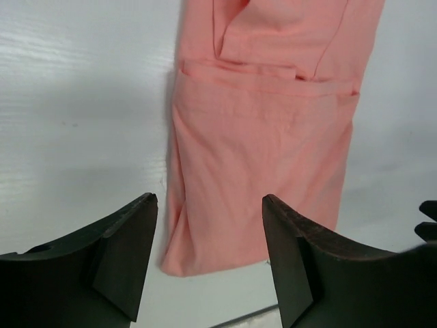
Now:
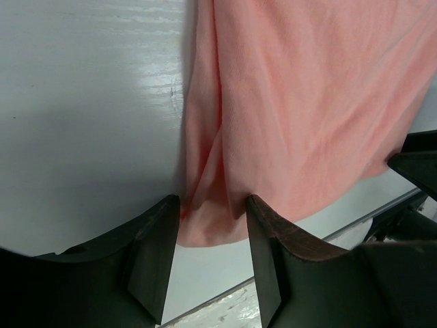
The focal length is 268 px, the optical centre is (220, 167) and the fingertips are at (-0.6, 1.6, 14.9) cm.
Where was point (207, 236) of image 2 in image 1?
[183, 268]
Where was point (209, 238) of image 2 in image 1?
[184, 270]
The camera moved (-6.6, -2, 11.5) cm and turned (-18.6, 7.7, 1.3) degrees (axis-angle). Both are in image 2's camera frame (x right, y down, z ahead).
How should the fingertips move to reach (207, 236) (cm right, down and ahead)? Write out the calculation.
In image 1: (183, 268)
Lens distortion: small
With the camera's turn undone = (183, 268) rotated by (18.6, -7.7, -1.3) degrees = (150, 179)
Parallax in x = 150 - 207 = -57 px
Pixels from centre = 150 - 220 = -70 px
Depth = (focal length * move right - pixels from centre * move ahead) / parallax = (268 * (-6.6) - (-70) * 11.5) / (-57) = (-1768.8 - (-805)) / (-57) = -963.8 / (-57) = 16.9 cm
Right of the camera = (x - centre x) * depth / focal length = (207 - 220) * 16.9 / 268 = -0.8 cm
Down from the camera = (y - centre y) * depth / focal length = (236 - 167) * 16.9 / 268 = 4.4 cm
Offset = (right, down, depth) - fingertips = (-0.8, 4.4, 16.9) - (-0.6, 1.6, 14.9) = (-0.2, 2.8, 2.0) cm
Between the fingers? no
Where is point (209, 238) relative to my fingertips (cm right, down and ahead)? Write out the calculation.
In image 1: (184, 270)
Lens distortion: small
With the camera's turn undone = (184, 270) rotated by (18.6, -7.7, -1.3) degrees = (151, 181)
Parallax in x = 151 - 209 = -58 px
Pixels from centre = 151 - 220 = -69 px
Depth = (focal length * move right - pixels from centre * move ahead) / parallax = (268 * (-6.6) - (-69) * 11.5) / (-58) = (-1768.8 - (-793.5)) / (-58) = -975.3 / (-58) = 16.8 cm
Right of the camera = (x - centre x) * depth / focal length = (209 - 220) * 16.8 / 268 = -0.7 cm
Down from the camera = (y - centre y) * depth / focal length = (238 - 167) * 16.8 / 268 = 4.5 cm
Offset = (right, down, depth) - fingertips = (-0.7, 4.5, 16.8) - (-0.6, 1.6, 14.9) = (-0.1, 2.9, 1.9) cm
Between the fingers? no
